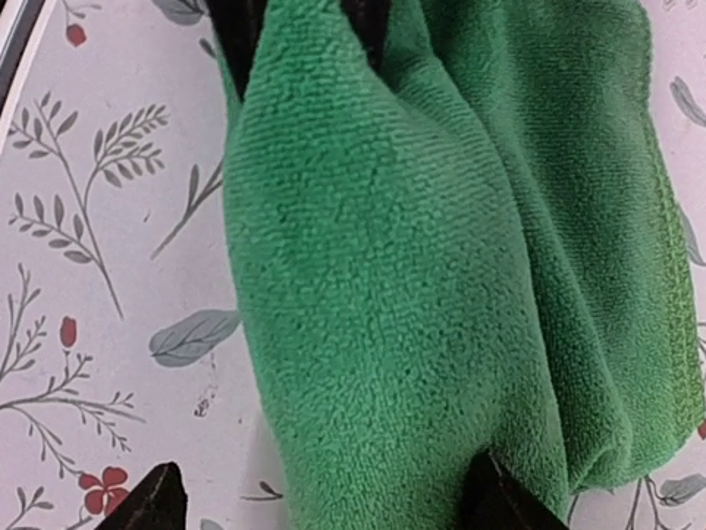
Pixel column 250, row 410 sits 0.128 meters from the camera.
The image puts pixel column 191, row 75 at a depth of 0.126 meters.
The estimated distance from pixel column 191, row 75 to pixel column 397, row 273 is 0.089 meters.
From where the picture was taken, pixel column 397, row 273 is about 0.075 meters away.
Looking through the camera, pixel column 313, row 259 is about 0.075 meters away.
A string stretched from pixel column 615, row 49 to pixel column 490, row 494 would measure 0.116 meters.
